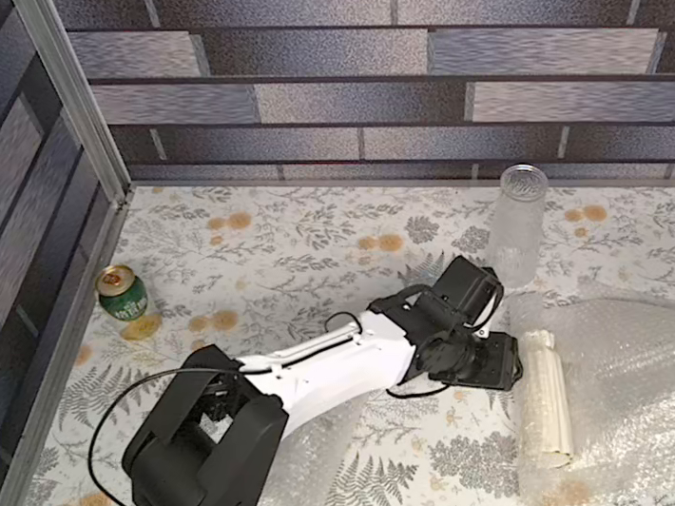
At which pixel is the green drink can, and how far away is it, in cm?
(123, 294), 95.4 cm
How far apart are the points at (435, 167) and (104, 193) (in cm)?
60.2
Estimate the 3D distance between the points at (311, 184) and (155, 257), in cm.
29.8
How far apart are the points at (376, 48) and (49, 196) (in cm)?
55.1
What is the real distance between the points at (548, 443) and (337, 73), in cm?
64.6
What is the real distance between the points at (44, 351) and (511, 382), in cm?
71.5
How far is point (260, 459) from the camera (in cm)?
49.7
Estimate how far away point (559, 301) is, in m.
1.073
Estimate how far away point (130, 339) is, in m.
1.024
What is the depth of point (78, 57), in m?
1.069
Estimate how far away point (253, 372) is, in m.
0.531
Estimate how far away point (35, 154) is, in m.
1.017
